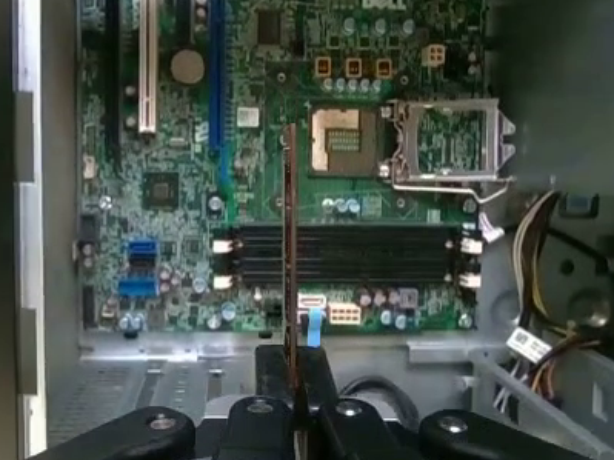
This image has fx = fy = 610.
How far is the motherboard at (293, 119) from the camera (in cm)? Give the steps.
Physical size: about 24.6 cm
Endpoints: (79, 119), (487, 119)
Apparent size = 487 - 79 = 408 px
Depth = focal length * physical size / apparent size = 610 * 24.6 / 408 = 36.8 cm
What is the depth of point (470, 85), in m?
0.372
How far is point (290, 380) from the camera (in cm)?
14.6
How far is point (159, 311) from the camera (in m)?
0.372
